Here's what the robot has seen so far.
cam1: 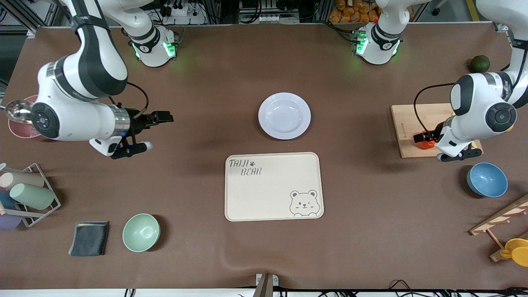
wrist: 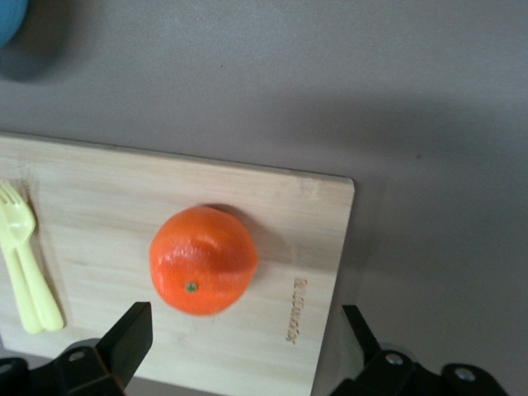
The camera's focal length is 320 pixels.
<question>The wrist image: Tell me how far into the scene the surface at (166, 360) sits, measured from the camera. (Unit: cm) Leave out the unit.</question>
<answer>31.6</answer>
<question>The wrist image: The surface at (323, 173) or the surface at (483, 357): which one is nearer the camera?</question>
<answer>surface at (323, 173)</answer>
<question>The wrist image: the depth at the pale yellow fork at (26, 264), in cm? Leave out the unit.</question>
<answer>28.0</answer>
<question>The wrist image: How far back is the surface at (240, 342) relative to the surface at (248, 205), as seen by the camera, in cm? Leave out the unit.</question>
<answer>5.1</answer>
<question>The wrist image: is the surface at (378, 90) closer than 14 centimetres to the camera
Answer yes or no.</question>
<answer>No.</answer>
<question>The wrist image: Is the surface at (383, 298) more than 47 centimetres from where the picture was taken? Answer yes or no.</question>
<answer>No.</answer>
